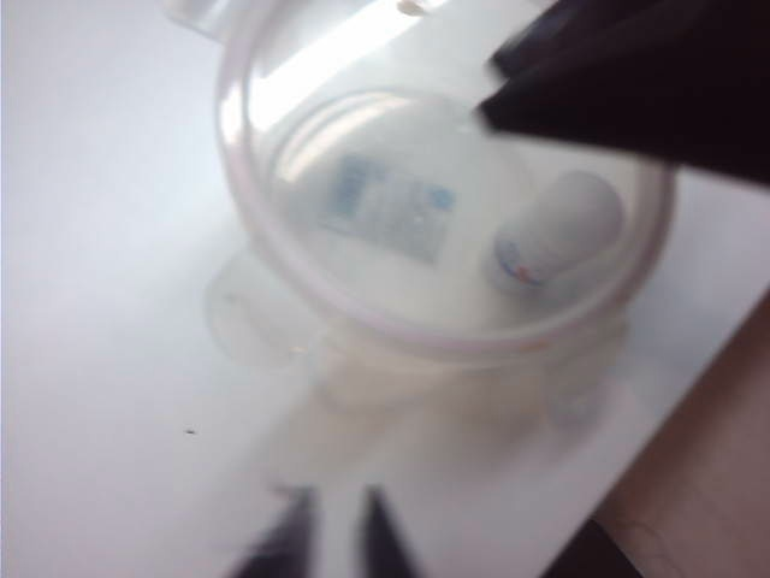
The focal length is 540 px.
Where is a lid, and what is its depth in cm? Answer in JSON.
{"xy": [424, 225], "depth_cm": 25.9}
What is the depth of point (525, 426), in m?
0.245
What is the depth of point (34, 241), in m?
0.223
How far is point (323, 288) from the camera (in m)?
0.157
